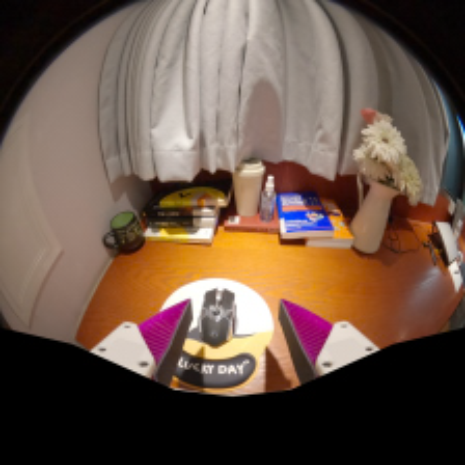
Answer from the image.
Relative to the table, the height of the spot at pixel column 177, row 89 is 400 millimeters.
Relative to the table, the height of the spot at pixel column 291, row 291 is 0 millimeters.
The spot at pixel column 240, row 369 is 20 millimeters above the table.
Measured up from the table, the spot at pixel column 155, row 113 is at 353 millimeters.
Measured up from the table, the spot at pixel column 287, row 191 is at 55 millimeters.
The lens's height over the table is 345 millimeters.
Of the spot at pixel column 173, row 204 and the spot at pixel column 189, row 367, the spot at pixel column 173, row 204 is higher.
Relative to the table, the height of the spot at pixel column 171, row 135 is 294 millimeters.
